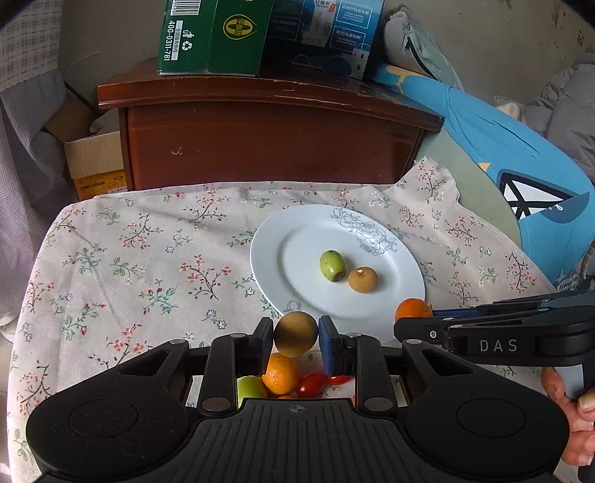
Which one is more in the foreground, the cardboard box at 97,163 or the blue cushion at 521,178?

blue cushion

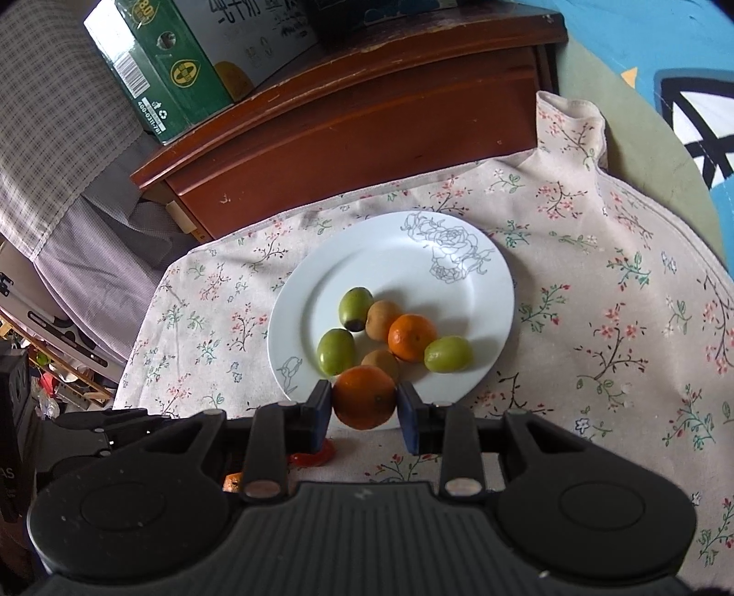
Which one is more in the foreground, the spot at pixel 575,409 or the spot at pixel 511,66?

spot at pixel 575,409

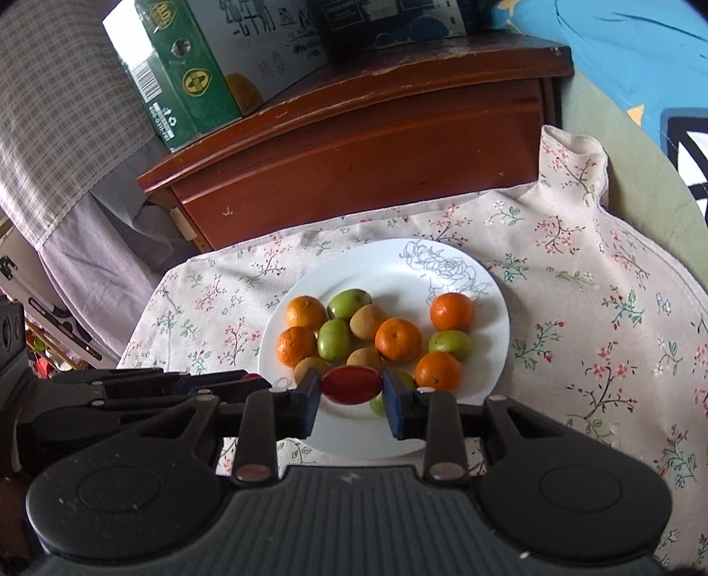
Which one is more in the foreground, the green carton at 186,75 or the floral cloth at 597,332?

floral cloth

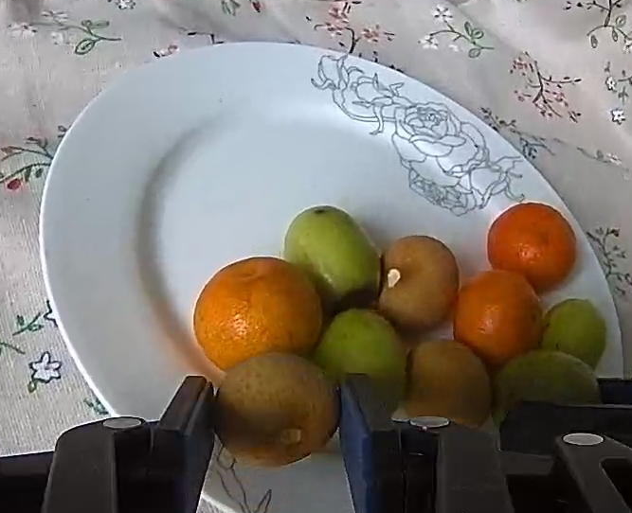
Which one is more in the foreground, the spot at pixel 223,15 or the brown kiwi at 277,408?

brown kiwi at 277,408

